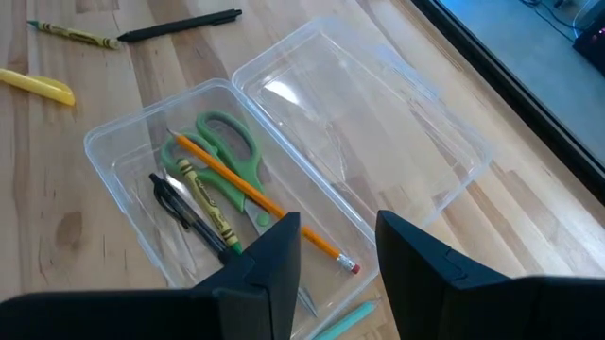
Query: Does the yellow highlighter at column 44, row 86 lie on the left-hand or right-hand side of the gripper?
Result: I'm going with left.
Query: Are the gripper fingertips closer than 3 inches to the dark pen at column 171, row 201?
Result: no
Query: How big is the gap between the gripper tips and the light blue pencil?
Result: About 5.8 inches.
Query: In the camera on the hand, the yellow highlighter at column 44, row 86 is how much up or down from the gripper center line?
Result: Offset is 1.3 inches up.
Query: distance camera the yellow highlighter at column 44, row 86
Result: It's 10.7 inches away.
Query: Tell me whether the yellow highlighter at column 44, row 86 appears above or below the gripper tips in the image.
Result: In the image, the yellow highlighter at column 44, row 86 is above the gripper tips.
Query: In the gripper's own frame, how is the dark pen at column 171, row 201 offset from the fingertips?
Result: Move the gripper 4.6 inches left, 2.0 inches down and 4.8 inches forward.
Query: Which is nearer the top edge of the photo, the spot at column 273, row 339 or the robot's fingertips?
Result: The robot's fingertips are nearer the top of the photo than the spot at column 273, row 339.
